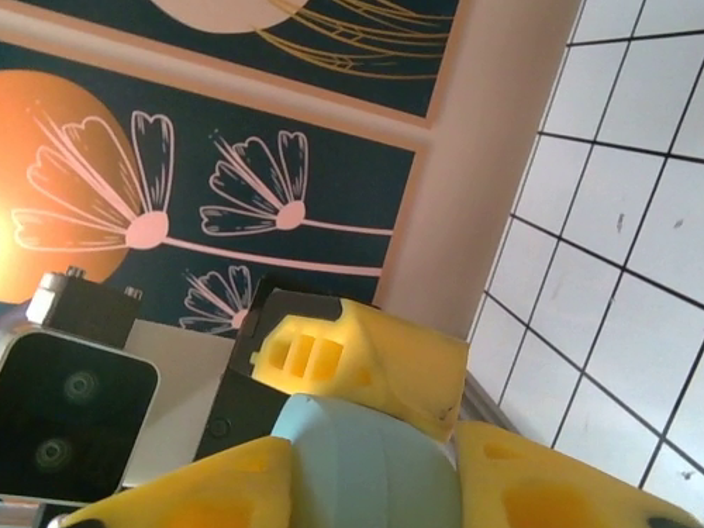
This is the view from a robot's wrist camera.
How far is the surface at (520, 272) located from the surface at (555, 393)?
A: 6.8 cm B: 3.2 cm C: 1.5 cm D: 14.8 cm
D
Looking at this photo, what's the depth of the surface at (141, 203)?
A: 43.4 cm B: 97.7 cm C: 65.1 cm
C
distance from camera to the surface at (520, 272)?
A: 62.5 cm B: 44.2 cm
A
